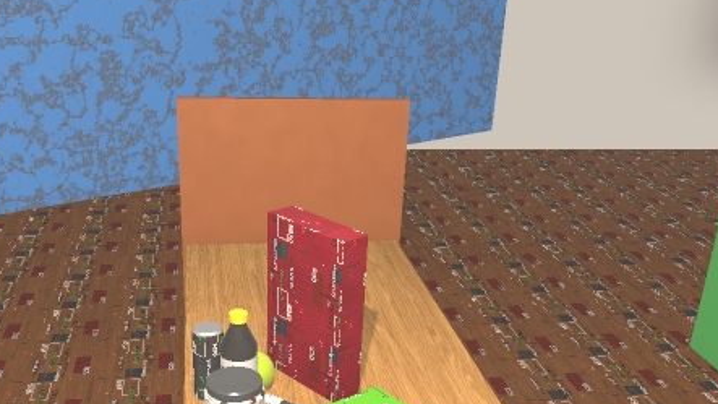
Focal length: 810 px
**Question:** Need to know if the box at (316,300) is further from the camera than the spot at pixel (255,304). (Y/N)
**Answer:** N

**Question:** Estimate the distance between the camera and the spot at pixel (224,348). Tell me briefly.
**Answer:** Around 129 centimeters.

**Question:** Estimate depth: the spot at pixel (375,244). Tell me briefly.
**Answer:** Approximately 214 centimeters.

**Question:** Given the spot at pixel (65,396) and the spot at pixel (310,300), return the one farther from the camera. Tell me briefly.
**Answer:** I'd go with the spot at pixel (65,396).

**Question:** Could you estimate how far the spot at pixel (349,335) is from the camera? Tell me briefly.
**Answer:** The camera is 136 centimeters from the spot at pixel (349,335).

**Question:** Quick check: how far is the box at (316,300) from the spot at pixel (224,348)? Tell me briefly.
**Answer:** The distance is about 18 centimeters.

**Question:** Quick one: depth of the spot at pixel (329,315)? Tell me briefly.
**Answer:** 134 centimeters from the camera.

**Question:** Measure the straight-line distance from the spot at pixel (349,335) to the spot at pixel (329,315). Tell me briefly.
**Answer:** My estimate is 5 centimeters.

